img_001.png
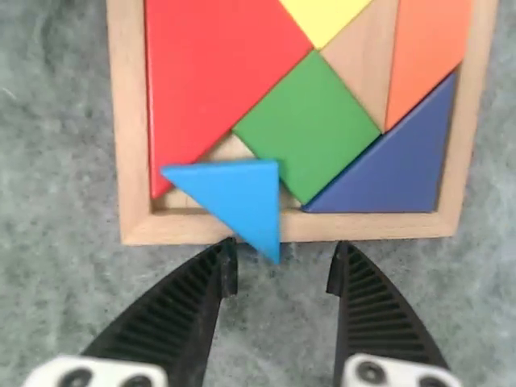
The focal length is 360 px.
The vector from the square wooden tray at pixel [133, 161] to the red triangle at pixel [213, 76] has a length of 4 centimetres.
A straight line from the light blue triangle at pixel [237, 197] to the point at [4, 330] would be 9 centimetres long.
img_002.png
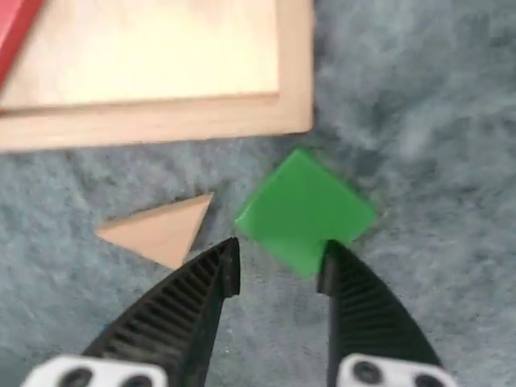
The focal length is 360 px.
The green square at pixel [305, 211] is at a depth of 12 centimetres.
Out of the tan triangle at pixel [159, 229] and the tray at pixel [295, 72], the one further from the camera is the tan triangle.
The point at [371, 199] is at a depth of 13 centimetres.
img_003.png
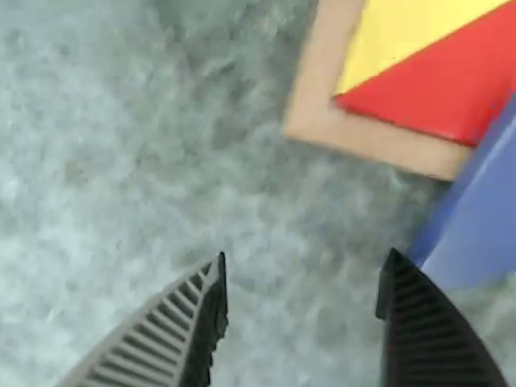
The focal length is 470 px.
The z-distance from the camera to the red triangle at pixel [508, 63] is 11 centimetres.
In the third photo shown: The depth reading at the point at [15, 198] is 14 centimetres.
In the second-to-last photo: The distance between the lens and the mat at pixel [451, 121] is 12 centimetres.
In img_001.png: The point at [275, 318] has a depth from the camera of 14 centimetres.
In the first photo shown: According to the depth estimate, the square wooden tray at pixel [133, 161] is 11 centimetres from the camera.
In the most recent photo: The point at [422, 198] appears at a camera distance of 13 centimetres.
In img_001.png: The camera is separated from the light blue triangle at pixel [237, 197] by 11 centimetres.
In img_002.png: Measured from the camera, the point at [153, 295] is 9 centimetres away.
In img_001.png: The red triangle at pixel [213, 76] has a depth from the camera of 11 centimetres.
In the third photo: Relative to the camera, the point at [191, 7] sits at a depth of 12 centimetres.
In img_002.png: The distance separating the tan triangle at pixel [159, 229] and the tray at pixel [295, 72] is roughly 7 centimetres.
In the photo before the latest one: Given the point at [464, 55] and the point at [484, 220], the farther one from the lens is the point at [484, 220].
